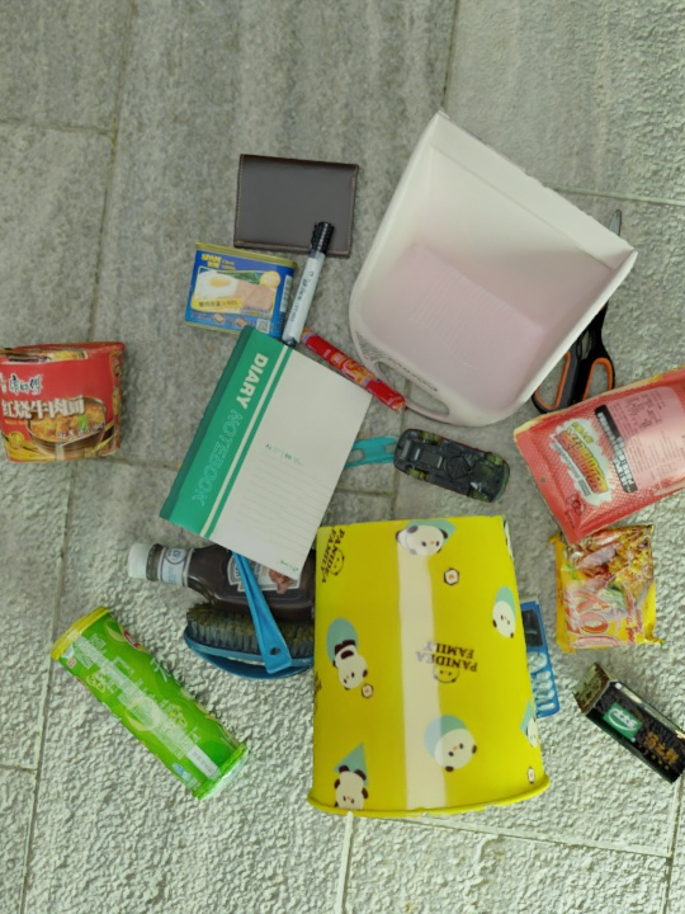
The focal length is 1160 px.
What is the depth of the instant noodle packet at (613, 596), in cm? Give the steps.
Edge pixels: (602, 530), (612, 647)
Physical span across the line of sight ≈ 12.0 cm
Span in pixels = √((612 − 602)² + (647 − 530)²) = 117 px
Distance = focal length × physical span ÷ span in pixels = 1160 × 12.0 ÷ 117 = 119.0 cm
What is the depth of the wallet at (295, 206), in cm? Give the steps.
Edge pixels: (235, 200), (354, 211)
Physical span across the line of sight ≈ 12.2 cm
Span in pixels = √((354 − 235)² + (211 − 200)²) = 120 px
Distance = focal length × physical span ÷ span in pixels = 1160 × 12.2 ÷ 120 = 117.9 cm
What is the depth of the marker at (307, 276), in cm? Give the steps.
Edge pixels: (326, 222), (288, 346)
Physical span across the line of sight ≈ 13.1 cm
Span in pixels = √((326 − 288)² + (346 − 222)²) = 130 px
Distance = focal length × physical span ÷ span in pixels = 1160 × 13.1 ÷ 130 = 116.9 cm
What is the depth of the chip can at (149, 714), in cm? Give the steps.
Edge pixels: (71, 625), (227, 779)
Physical span across the line of sight ≈ 22.1 cm
Span in pixels = √((227 − 71)² + (779 − 625)²) = 219 px
Distance = focal length × physical span ÷ span in pixels = 1160 × 22.1 ÷ 219 = 117.1 cm
